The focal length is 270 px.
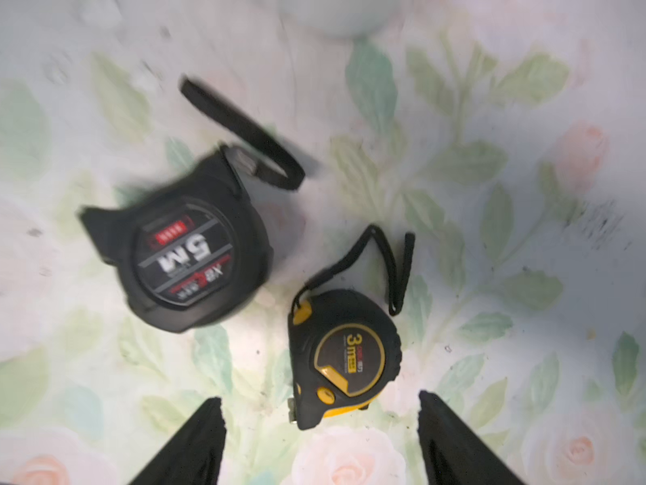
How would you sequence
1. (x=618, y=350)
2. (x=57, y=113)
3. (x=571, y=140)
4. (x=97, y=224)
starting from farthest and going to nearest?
1. (x=618, y=350)
2. (x=571, y=140)
3. (x=57, y=113)
4. (x=97, y=224)

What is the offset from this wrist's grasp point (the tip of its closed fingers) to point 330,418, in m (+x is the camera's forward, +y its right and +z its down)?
(0.088, 0.007, 0.058)

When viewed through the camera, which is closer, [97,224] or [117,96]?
[97,224]

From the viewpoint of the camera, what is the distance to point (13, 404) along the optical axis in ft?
0.466

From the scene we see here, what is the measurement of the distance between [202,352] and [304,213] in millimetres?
101

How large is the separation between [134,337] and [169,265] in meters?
0.071

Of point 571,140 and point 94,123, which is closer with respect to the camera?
point 94,123

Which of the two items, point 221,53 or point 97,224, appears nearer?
point 97,224

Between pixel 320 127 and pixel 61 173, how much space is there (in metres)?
0.141

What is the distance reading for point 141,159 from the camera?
0.480ft

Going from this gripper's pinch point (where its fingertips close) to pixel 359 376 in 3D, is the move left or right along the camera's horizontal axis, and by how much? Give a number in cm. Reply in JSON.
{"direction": "right", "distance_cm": 2.2}

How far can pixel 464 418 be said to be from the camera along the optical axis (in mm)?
202

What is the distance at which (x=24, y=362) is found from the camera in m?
0.142

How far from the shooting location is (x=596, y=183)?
20.8 cm

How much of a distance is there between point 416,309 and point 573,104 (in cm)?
17.3

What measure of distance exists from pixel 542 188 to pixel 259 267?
20.5 cm

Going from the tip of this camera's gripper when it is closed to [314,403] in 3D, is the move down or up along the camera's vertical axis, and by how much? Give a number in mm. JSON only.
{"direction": "down", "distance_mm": 26}

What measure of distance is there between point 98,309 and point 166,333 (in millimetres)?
38

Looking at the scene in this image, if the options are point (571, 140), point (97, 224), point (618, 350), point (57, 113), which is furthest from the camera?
point (618, 350)

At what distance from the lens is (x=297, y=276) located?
0.169 meters

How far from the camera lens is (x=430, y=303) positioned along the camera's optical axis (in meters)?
0.189

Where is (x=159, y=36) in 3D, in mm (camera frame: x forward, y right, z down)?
(144, -86, -101)

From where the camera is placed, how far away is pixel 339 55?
163 millimetres

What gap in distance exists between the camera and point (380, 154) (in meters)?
0.173

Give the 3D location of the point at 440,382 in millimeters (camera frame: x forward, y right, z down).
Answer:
(196, 84, 94)

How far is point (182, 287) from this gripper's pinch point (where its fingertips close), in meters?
0.072

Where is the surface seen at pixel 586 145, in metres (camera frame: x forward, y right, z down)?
(0.203, 0.188, -0.065)
